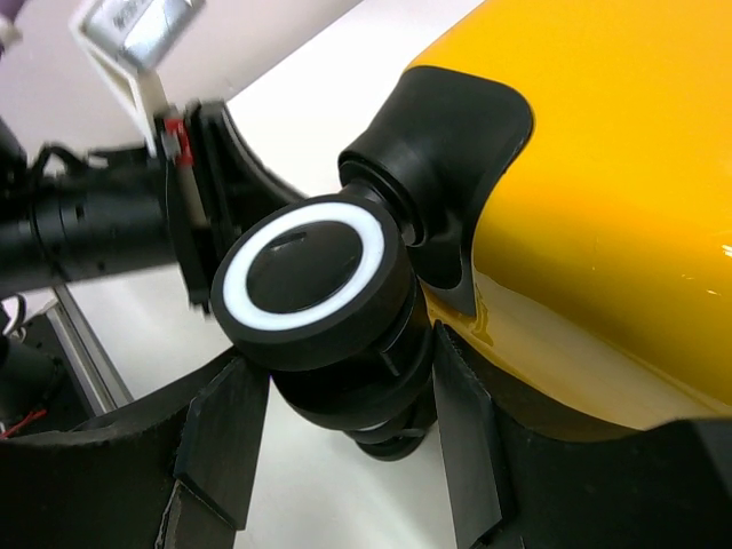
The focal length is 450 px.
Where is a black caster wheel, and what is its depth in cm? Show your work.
Pixel: (308, 275)
Endpoints: (277, 389), (409, 267)
Apparent size = √((409 − 277)² + (389 − 267)²) = 180 px
Physical size ≈ 4.8 cm
Distance = focal length × physical size ÷ apparent size = 450 × 4.8 ÷ 180 = 12.0 cm
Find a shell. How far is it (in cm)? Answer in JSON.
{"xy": [618, 172], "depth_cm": 11.7}
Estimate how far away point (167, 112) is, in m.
0.199
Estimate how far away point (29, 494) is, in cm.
4.7
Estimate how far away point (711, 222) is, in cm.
10.3
